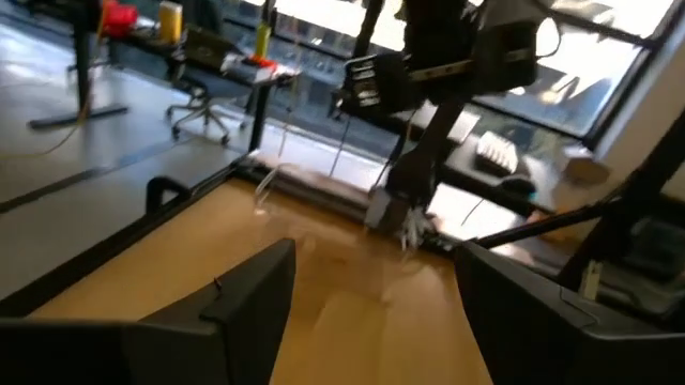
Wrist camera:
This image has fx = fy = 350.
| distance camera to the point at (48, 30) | 341.1 cm |
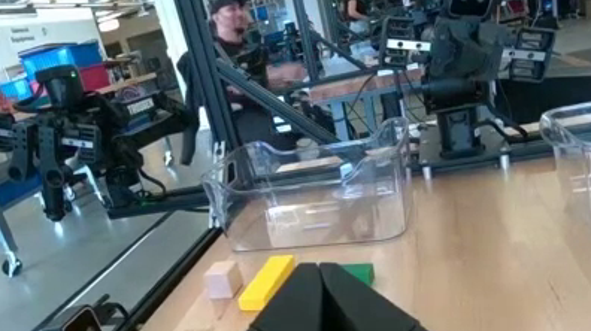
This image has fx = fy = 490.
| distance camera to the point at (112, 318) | 48.4 cm |
